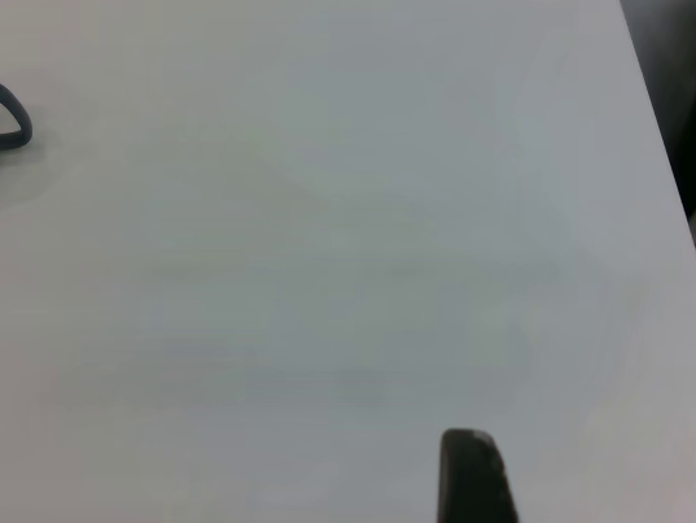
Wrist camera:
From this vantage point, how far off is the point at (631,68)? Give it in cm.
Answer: 65.8 cm
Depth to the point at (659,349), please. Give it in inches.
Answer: 20.7 in
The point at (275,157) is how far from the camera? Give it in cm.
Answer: 59.7 cm
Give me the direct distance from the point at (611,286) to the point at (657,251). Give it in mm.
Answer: 47 mm
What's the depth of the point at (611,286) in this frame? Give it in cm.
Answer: 55.0 cm
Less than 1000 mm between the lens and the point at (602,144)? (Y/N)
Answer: Y
